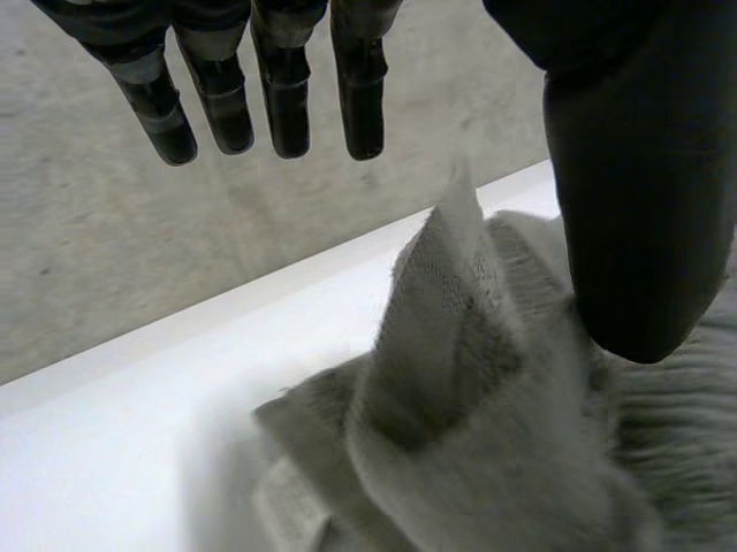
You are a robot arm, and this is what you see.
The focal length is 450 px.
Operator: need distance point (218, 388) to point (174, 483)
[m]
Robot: approximately 0.096 metres
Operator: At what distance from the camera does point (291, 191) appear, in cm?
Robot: approximately 61.7 centimetres
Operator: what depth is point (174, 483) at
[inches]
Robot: approximately 10.8 inches
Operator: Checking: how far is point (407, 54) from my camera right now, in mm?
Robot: approximately 676 millimetres
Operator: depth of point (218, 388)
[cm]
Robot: approximately 36.3 centimetres
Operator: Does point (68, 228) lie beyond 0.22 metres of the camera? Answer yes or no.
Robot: yes
